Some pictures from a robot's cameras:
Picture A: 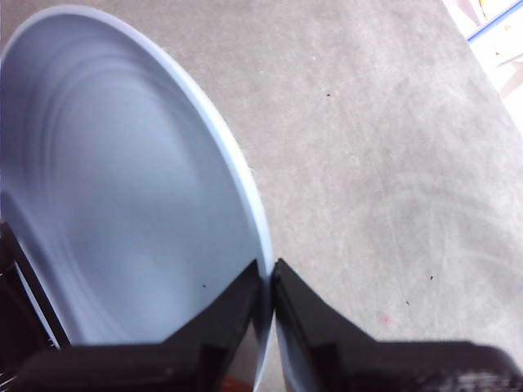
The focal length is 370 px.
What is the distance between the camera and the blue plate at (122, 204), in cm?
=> 16.5
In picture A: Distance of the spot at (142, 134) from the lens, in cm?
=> 14.8
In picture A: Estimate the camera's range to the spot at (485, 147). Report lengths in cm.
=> 56.9
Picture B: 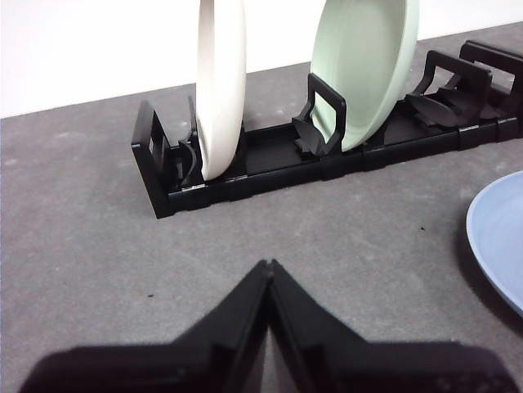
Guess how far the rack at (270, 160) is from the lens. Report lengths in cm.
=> 41.9
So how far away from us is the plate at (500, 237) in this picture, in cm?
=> 27.4
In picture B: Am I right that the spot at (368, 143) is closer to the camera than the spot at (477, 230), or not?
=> No
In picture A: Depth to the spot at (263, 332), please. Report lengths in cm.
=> 11.5
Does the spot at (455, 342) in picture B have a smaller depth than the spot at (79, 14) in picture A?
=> No
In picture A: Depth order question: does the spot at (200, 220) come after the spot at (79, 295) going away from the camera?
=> No
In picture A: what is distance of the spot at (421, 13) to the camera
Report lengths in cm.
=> 61.4
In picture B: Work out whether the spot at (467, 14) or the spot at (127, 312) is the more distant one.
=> spot at (467, 14)
